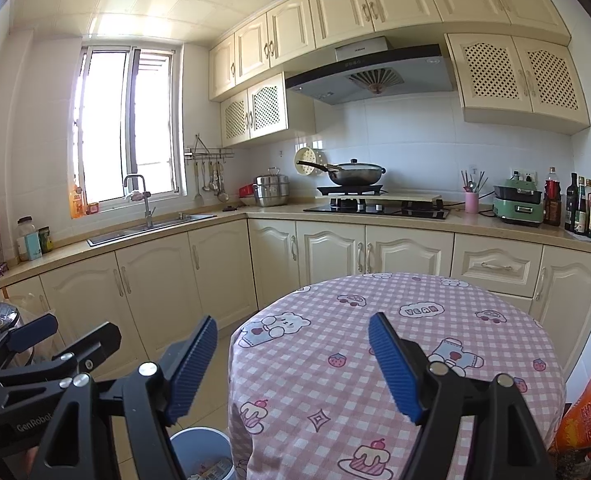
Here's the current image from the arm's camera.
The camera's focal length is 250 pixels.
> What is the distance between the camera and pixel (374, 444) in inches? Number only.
7.0
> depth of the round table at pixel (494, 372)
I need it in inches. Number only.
9.0
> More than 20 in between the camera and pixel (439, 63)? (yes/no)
Yes
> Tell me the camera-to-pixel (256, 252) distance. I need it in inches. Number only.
63.6
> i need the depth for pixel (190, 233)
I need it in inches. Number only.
50.6
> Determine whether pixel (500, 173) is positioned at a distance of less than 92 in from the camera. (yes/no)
Yes
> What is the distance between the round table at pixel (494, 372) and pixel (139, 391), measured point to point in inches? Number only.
15.3
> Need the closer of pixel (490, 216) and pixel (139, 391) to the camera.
pixel (139, 391)
